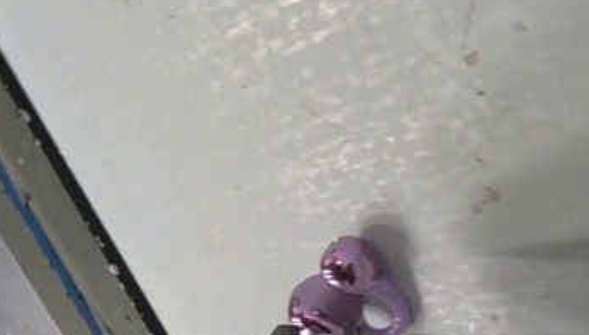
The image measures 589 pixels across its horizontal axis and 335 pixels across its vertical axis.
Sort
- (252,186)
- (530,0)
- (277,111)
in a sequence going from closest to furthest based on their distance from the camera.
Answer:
(530,0)
(277,111)
(252,186)

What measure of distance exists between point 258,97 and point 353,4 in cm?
4.1

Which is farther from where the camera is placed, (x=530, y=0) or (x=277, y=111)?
(x=277, y=111)

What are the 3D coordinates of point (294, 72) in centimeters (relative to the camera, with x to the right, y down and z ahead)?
(0.0, -1.9, 15.4)

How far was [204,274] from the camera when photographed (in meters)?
0.23

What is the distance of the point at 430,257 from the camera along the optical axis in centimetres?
14.8

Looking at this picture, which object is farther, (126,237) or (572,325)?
(126,237)

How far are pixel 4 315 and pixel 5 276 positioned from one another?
0.08 meters

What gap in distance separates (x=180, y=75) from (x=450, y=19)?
3.43 inches

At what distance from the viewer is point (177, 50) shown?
0.18m

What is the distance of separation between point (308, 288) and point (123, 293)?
0.15 meters

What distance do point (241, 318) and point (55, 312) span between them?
0.18 m

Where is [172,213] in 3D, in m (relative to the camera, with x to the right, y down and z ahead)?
(-0.038, 0.015, 0.230)

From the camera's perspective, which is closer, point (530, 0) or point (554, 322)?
point (530, 0)

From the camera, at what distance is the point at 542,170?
0.387 feet

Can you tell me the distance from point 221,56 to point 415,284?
0.220ft

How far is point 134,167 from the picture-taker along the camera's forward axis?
0.764 ft

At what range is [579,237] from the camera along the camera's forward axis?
0.12 meters

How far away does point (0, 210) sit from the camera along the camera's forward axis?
35.4 cm

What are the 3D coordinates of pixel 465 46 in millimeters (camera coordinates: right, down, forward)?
(27, -19, 119)

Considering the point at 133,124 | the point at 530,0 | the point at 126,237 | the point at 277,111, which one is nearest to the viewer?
the point at 530,0

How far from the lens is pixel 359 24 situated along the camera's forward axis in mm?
134

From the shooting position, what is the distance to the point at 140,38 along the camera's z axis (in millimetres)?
193
